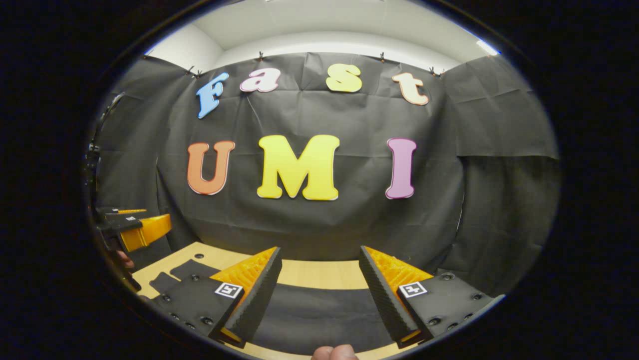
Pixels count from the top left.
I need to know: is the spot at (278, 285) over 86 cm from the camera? No
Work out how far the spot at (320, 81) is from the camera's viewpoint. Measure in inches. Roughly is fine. 27 in
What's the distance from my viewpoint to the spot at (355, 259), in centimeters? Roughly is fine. 71 cm
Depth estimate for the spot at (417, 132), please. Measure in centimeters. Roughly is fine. 69 cm
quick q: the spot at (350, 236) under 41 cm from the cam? No
